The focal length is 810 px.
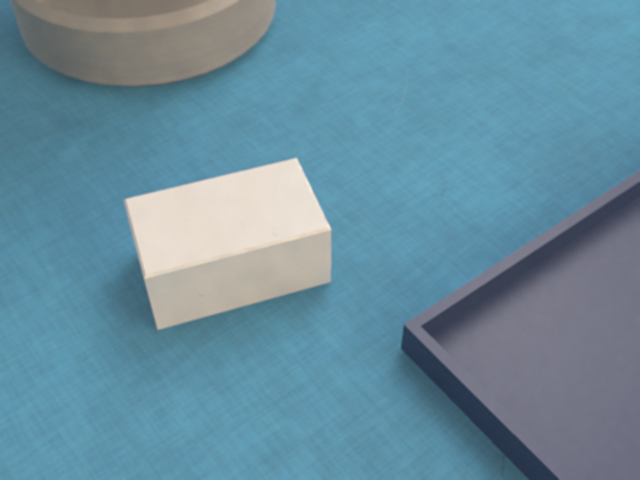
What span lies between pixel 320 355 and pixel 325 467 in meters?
0.039

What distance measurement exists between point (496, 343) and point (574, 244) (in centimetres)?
5.5

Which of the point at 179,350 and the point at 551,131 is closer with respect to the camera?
the point at 179,350

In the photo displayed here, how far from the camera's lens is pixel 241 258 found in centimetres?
25.7

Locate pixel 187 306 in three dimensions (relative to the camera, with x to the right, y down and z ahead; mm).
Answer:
(-44, 22, 265)

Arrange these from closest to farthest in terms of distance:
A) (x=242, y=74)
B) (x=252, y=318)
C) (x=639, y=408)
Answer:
(x=639, y=408) → (x=252, y=318) → (x=242, y=74)

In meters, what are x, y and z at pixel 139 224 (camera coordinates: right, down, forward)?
(-0.059, -0.005, 0.263)

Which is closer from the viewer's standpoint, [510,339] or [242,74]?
[510,339]

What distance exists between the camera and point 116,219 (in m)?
0.303

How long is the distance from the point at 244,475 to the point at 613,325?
0.130m

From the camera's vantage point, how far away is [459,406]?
0.249m

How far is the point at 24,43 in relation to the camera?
37.8cm

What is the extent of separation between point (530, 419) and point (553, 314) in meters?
0.042

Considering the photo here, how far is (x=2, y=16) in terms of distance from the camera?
39.3 centimetres

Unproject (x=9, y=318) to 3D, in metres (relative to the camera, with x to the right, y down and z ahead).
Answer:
(-0.105, 0.027, 0.273)

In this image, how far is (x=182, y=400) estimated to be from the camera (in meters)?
0.252

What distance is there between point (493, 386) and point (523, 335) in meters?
0.023

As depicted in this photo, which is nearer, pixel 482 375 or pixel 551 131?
pixel 482 375

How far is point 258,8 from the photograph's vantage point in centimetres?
36.2

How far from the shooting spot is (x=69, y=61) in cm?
34.8

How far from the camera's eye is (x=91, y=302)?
278 millimetres

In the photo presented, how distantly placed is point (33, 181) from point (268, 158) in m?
0.093

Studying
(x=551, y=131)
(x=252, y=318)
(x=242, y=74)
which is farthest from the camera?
(x=242, y=74)
